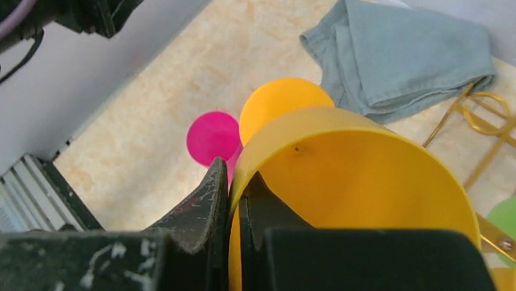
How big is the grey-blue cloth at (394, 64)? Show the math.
Real size ≈ 32.9 cm
Edges: (306, 49), (493, 82)
Size in pixels = √((493 - 306)² + (82 - 49)²) = 190 px
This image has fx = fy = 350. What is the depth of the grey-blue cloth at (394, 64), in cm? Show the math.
Distance = focal length × real size / size in pixels = 350 × 32.9 / 190 = 60.6 cm
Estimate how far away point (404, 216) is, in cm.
14.3
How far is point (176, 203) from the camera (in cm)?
64.6
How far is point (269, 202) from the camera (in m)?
0.095
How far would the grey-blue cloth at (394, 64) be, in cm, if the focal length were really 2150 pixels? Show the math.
Distance = focal length × real size / size in pixels = 2150 × 32.9 / 190 = 372.3 cm
